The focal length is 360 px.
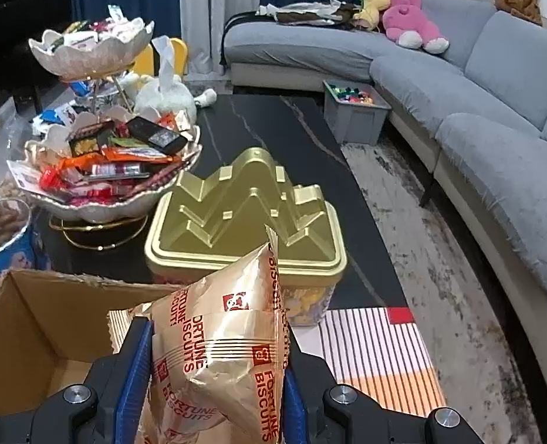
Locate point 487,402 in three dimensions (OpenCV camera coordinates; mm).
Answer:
(576, 447, 732)

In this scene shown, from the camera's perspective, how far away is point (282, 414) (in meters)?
0.08

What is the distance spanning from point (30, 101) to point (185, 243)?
2271mm

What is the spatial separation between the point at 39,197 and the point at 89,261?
122 millimetres

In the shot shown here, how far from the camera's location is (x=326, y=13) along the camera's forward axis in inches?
71.55

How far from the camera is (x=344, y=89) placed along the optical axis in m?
1.68

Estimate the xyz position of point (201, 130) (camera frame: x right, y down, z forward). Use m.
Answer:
(-0.154, -0.203, 0.770)

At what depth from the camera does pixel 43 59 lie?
0.39m

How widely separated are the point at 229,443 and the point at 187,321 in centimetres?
26.2

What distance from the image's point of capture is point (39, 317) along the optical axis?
0.28 metres

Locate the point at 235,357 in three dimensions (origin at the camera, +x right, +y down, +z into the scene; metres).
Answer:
(-0.009, 0.034, 0.087)

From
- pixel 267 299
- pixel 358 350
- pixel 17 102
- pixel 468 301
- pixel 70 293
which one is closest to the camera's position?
pixel 267 299

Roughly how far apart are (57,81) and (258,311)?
259.8cm

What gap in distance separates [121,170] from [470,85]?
5.350 feet

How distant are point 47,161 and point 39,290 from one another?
25.4 cm

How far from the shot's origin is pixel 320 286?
36.5 centimetres

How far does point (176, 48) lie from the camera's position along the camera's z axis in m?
1.07

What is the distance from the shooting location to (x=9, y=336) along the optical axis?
234mm

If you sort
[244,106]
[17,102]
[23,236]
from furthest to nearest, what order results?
[17,102] → [244,106] → [23,236]

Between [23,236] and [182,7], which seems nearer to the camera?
[23,236]

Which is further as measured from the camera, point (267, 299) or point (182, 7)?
point (182, 7)

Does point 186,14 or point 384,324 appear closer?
point 384,324

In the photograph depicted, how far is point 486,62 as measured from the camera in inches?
59.15
